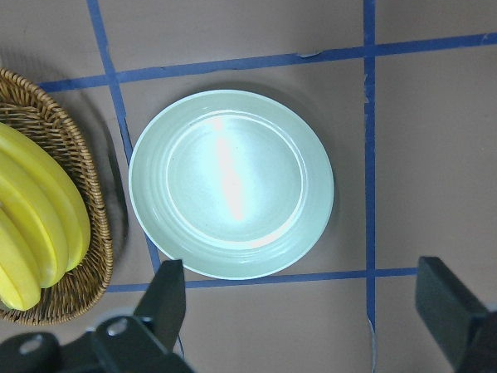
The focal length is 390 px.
distance from fingertips to the plate located at (231, 181)? Answer in a sentence. I estimate 9.4 in.
